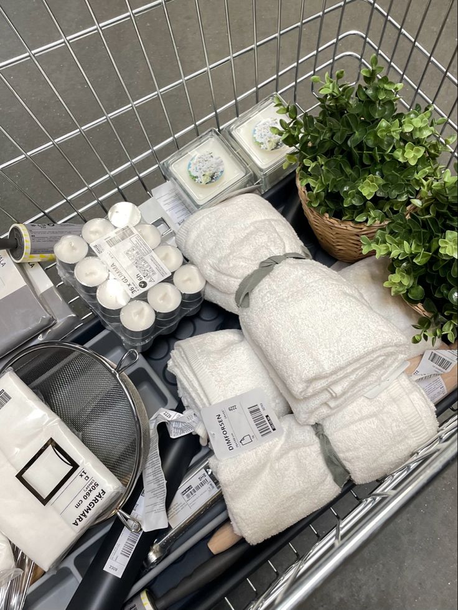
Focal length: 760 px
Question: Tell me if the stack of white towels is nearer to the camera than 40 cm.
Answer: no

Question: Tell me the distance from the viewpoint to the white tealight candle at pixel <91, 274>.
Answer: 78.5 cm

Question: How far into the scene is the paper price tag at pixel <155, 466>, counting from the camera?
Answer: 75.7 cm

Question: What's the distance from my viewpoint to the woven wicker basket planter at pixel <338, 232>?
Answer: 76.8 cm

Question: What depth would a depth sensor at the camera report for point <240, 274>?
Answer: 74.0 cm

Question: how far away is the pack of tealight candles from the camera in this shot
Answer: 78.5 cm

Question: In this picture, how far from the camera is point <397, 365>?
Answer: 70.9 cm

